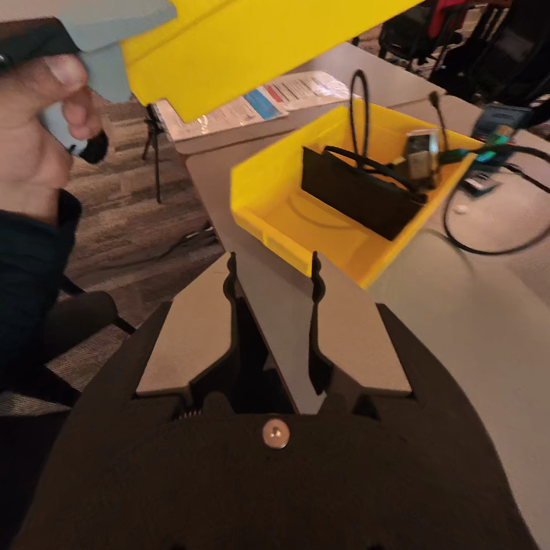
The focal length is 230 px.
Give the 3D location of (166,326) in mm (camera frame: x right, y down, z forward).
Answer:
(-38, 18, 81)

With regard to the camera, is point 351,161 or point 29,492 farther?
point 351,161

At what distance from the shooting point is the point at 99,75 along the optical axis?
0.16 meters

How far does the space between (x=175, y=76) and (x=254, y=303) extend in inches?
9.07

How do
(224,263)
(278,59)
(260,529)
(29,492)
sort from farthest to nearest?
(29,492) > (278,59) > (224,263) > (260,529)

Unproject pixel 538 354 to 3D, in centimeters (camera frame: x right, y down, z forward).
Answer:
(30.7, 9.3, 26.9)

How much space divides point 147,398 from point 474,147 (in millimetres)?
461

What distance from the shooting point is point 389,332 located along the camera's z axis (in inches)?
3.14

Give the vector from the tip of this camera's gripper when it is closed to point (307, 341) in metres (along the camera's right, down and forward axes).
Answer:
(0.039, 0.093, 0.121)

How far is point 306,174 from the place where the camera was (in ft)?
1.26

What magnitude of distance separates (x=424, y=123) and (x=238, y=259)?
13.62 inches

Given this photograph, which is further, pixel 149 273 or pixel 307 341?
pixel 149 273

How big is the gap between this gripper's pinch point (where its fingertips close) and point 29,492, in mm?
333

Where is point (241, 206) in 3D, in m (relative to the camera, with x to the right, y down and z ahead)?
(-0.048, -0.097, 0.327)

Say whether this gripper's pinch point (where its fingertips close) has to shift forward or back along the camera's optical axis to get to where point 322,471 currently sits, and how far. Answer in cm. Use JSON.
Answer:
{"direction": "back", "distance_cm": 10.9}

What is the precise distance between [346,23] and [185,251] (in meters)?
1.25

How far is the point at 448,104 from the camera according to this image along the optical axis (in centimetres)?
61.4

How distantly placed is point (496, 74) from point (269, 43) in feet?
7.53

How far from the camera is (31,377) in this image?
37.7 cm

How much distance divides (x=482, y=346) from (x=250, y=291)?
0.29 meters

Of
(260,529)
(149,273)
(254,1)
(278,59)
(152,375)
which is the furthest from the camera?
(149,273)

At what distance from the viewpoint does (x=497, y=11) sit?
1.83 meters

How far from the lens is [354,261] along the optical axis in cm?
33.6

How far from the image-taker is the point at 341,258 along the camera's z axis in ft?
1.11

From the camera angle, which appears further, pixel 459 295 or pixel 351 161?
pixel 351 161

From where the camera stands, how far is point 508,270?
0.33 meters

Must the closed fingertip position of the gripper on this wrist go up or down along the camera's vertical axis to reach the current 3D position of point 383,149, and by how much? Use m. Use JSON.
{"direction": "up", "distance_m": 0.206}
